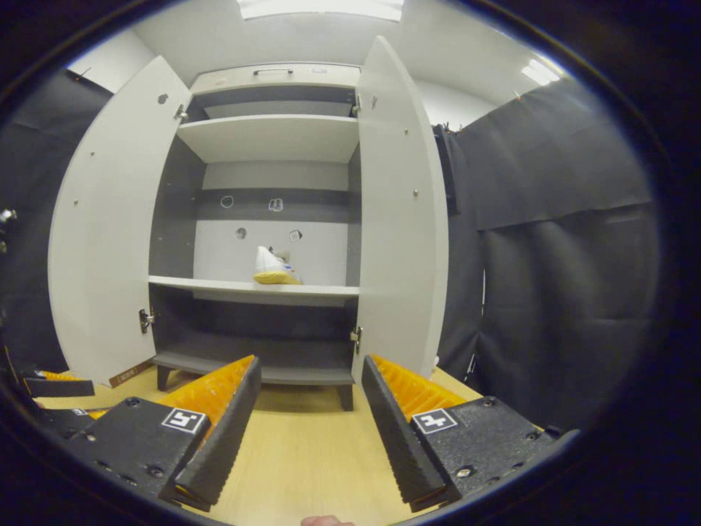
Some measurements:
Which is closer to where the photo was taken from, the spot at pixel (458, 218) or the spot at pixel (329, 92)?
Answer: spot at pixel (329, 92)
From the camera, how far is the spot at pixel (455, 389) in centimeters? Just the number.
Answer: 56.9
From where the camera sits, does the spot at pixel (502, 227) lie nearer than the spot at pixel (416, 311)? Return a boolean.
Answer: false
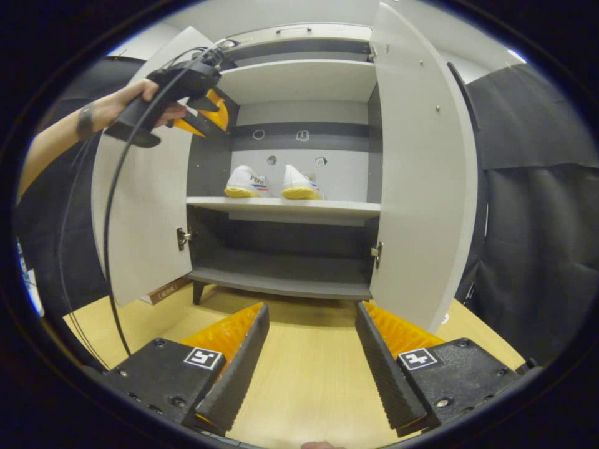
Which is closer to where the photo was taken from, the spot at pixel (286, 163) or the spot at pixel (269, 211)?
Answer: spot at pixel (269, 211)
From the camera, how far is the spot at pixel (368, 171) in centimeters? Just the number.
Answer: 61.2
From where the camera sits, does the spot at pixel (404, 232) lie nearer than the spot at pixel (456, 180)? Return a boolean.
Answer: false
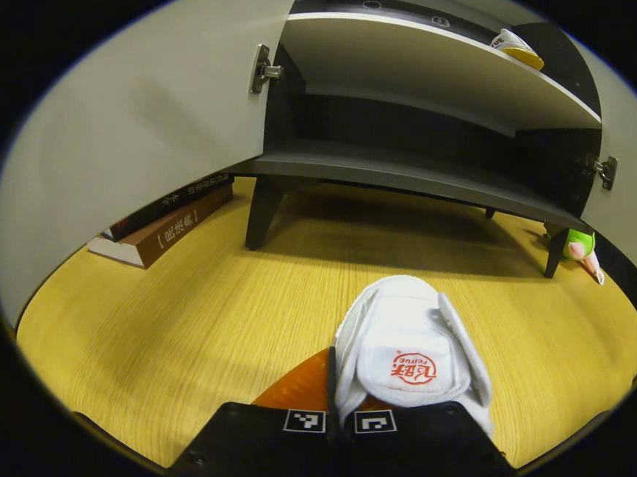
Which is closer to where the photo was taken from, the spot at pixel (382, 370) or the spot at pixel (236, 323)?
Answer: spot at pixel (382, 370)
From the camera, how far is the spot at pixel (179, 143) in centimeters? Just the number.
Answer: 10.2
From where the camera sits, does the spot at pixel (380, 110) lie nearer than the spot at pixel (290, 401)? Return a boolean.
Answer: false
